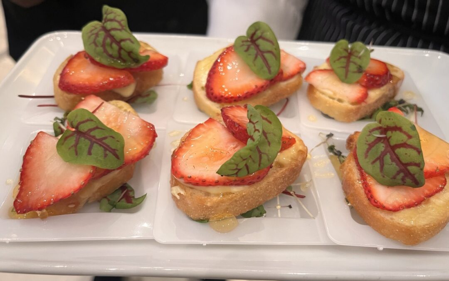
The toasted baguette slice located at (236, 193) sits 0.213 metres from the camera.
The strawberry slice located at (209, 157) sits 0.214 metres from the camera.
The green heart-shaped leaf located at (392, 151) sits 0.210 metres from the camera.
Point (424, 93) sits 0.303 metres from the camera.
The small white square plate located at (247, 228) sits 0.212 metres from the camera.
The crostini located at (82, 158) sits 0.206 metres from the camera.
